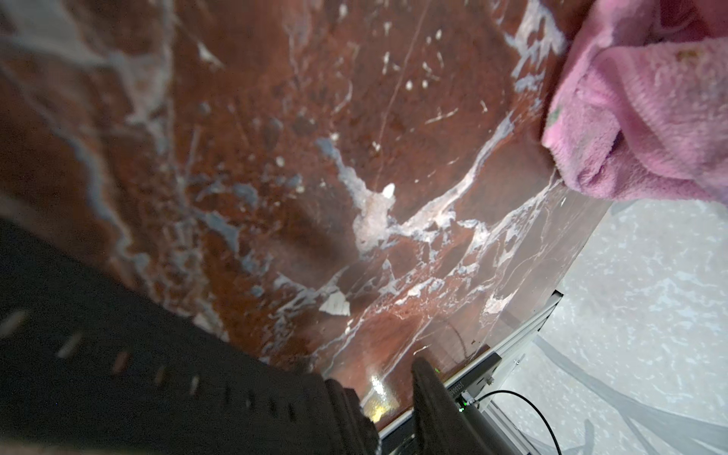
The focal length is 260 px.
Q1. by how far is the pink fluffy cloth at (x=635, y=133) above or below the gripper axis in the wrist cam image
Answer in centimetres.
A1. Up 7.2cm.

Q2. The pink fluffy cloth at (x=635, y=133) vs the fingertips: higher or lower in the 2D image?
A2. Higher.

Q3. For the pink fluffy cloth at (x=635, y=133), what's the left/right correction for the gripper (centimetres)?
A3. Right 11.6cm.

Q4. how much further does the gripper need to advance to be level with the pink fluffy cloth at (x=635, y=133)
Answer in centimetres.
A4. 5.1cm.

